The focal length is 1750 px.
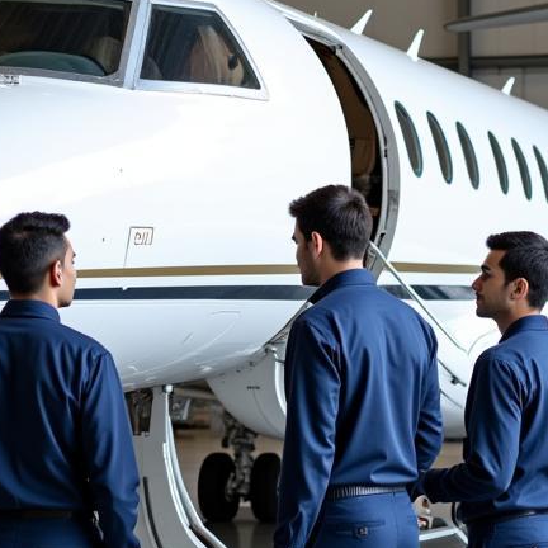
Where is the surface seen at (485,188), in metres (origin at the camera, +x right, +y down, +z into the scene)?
(1.39, -0.56, 11.57)

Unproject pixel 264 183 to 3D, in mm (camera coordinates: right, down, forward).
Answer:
(-44, -416, 8062)

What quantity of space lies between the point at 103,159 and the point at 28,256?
2.76 meters

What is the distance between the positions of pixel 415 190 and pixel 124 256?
126 inches

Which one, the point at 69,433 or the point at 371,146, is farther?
the point at 371,146

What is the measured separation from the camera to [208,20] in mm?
8346

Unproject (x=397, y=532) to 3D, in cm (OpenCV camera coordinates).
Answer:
(33, 68, 458)

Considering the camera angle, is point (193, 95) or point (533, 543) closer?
point (533, 543)

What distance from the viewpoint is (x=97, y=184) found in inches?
280

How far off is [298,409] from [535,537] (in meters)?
0.87

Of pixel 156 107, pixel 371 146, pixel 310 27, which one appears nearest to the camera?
pixel 156 107

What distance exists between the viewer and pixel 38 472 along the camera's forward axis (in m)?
4.32

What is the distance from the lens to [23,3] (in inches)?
312

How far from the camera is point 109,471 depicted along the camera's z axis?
4295mm

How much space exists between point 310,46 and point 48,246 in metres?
4.89

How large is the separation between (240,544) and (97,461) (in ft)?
30.6

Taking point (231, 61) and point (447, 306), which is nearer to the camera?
point (231, 61)

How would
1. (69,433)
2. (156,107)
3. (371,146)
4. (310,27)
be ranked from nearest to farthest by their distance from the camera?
1. (69,433)
2. (156,107)
3. (310,27)
4. (371,146)

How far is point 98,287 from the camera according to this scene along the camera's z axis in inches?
281

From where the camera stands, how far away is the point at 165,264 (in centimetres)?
748

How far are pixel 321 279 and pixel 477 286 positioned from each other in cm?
64

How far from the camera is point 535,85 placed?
100ft

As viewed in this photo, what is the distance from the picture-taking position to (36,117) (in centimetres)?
708
